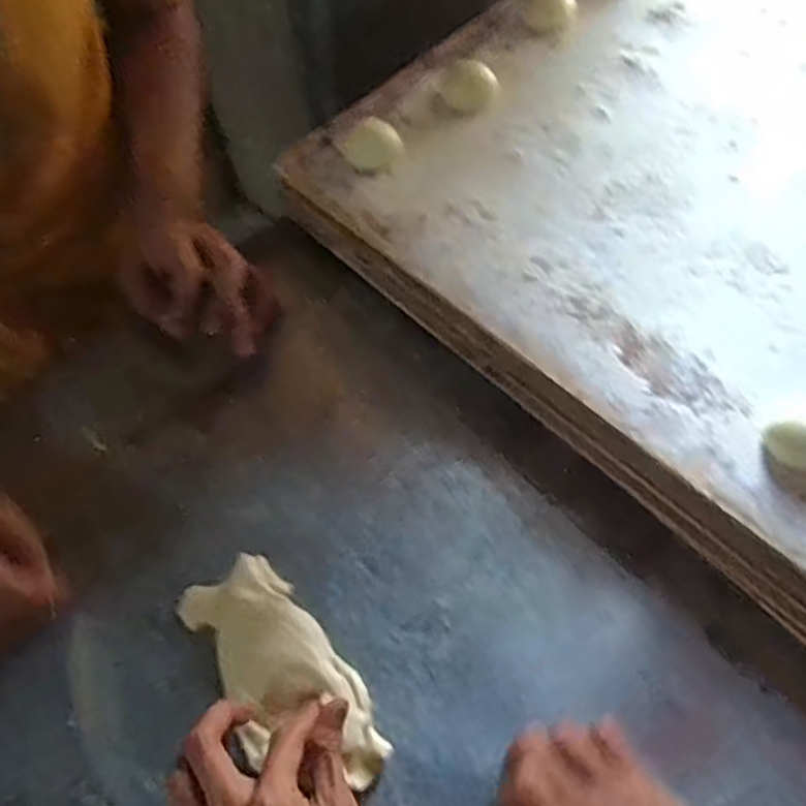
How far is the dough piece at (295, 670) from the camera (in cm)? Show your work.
Opposite edges: (244, 552), (358, 793)
Physical span ≈ 16.1 cm
Apparent span = √((358 − 244)² + (793 − 552)²) = 267 px
Focal length ≈ 760 px
Depth = focal length × physical span / apparent span = 760 × 16.1 / 267 = 45.8 cm
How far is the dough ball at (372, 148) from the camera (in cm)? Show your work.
Opposite edges: (351, 165), (394, 127)
Physical span ≈ 4.6 cm
Apparent span = √((394 − 351)² + (165 − 127)²) = 57 px
Depth = focal length × physical span / apparent span = 760 × 4.6 / 57 = 61.3 cm
